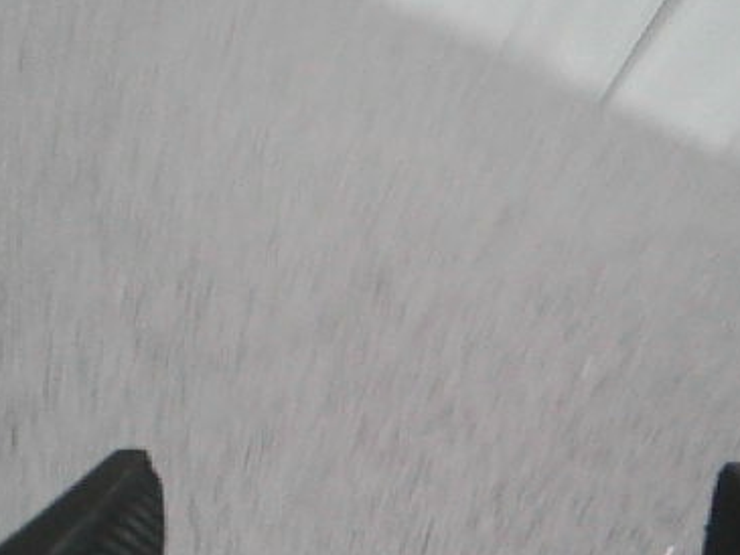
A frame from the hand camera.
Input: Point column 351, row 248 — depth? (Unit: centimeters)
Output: Estimated at 37.7 cm.
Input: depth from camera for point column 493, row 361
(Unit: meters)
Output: Point column 493, row 361 sits about 0.368 m away.
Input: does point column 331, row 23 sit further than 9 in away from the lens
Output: Yes.
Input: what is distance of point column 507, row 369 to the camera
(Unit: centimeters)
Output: Roughly 36.8 cm from the viewpoint.
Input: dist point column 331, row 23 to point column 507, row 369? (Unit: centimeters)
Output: It comes to 21.1 cm.
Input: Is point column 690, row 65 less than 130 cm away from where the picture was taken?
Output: Yes.
